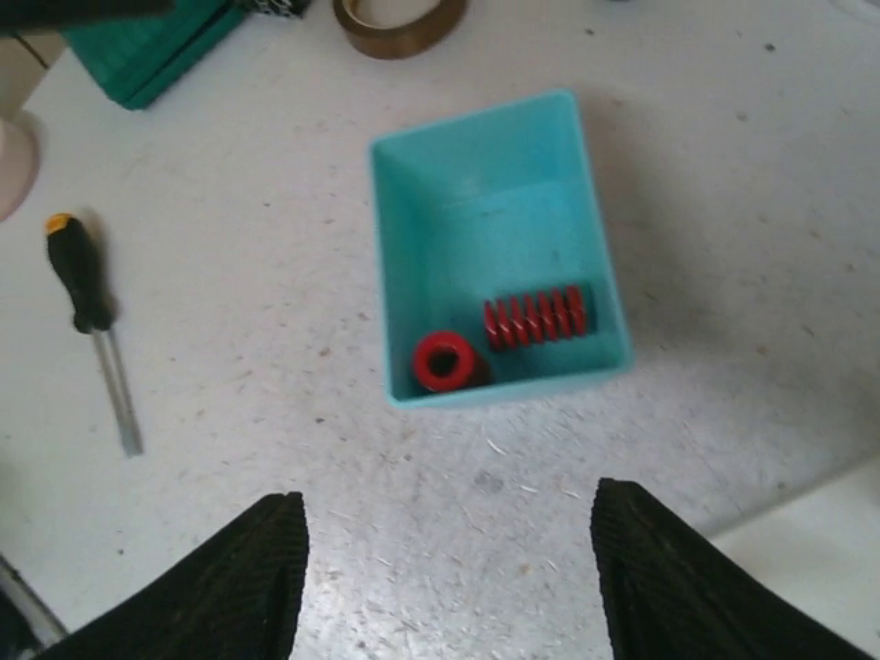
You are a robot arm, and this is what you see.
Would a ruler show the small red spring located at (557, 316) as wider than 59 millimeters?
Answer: No.
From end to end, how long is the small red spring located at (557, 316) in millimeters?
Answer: About 52 millimeters.
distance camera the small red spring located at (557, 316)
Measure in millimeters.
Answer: About 276 millimeters.
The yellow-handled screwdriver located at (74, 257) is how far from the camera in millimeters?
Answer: About 379 millimeters.
